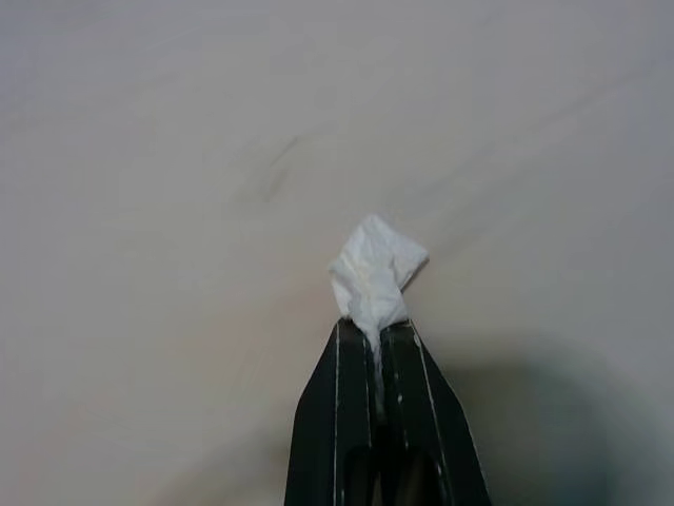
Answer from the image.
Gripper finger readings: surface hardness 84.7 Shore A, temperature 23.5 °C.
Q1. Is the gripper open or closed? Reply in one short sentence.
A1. The gripper is closed on a piece of white material.

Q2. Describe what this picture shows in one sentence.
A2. A black robot gripper holds a small crumpled piece of white tissue-like material between its finger tips, above a pale, blurry surface.

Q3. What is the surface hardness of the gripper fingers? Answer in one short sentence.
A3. The surface hardness of the gripper fingers is 84.7 Shore A.

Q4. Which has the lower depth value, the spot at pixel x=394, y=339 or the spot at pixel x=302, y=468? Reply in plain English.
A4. The spot at pixel x=394, y=339 and the spot at pixel x=302, y=468 differ in depth, and the closer of them is the spot at pixel x=302, y=468.

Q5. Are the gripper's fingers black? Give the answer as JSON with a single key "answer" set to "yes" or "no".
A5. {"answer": "yes"}

